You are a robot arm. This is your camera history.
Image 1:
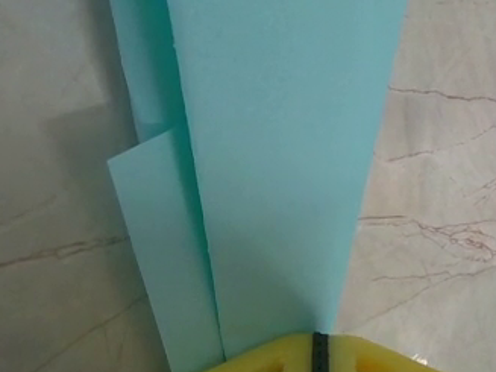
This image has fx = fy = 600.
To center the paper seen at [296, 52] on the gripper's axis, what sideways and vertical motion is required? left 0.3 cm, up 4.8 cm
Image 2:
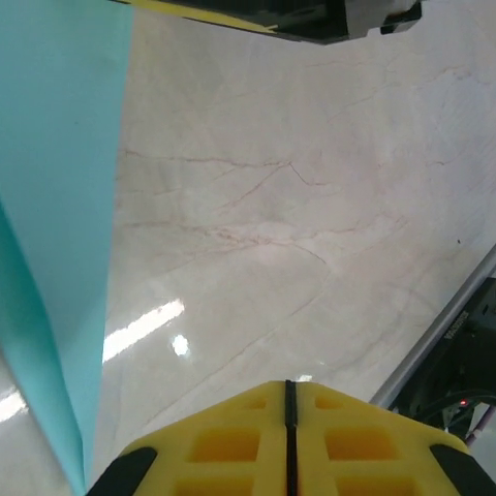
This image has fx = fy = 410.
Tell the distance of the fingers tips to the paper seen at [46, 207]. 8.7 cm
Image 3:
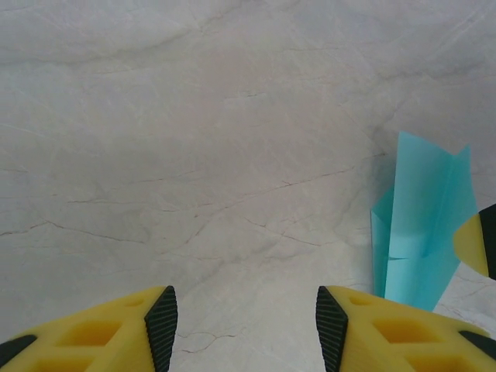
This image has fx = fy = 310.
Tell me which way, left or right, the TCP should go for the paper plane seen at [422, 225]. right
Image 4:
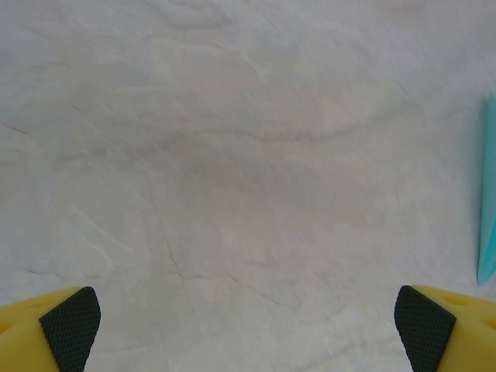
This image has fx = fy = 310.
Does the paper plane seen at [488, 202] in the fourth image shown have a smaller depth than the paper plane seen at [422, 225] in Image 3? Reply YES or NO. NO
